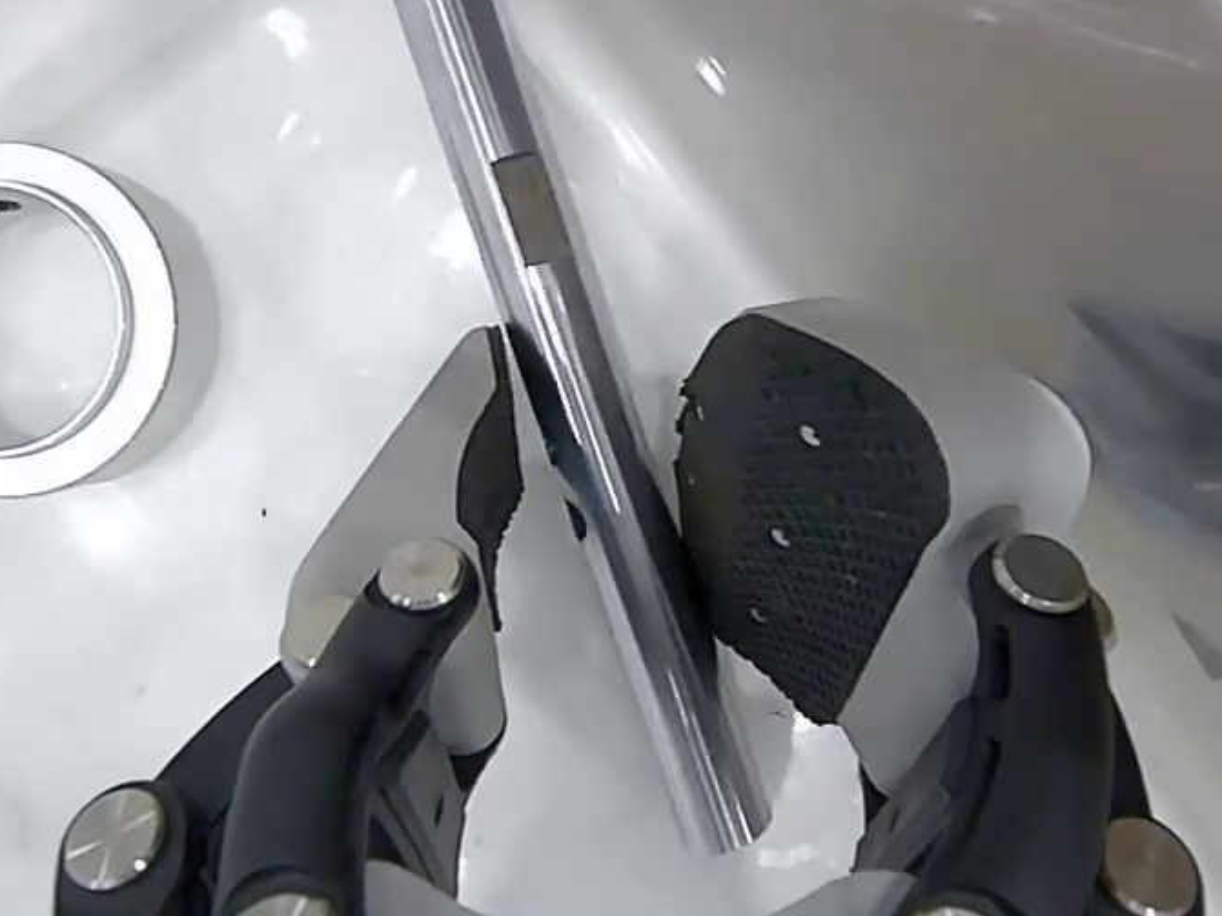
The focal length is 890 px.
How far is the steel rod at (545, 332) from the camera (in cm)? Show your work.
Actual size ≈ 1.2 cm
Edges: (512, 344), (601, 313)
Apparent size = √((601 - 512)² + (344 - 313)²) = 94 px
Depth = focal length × actual size / apparent size = 890 × 1.2 / 94 = 11.4 cm
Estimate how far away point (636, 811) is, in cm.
12.8
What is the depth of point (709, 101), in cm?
11.3
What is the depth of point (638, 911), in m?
0.129
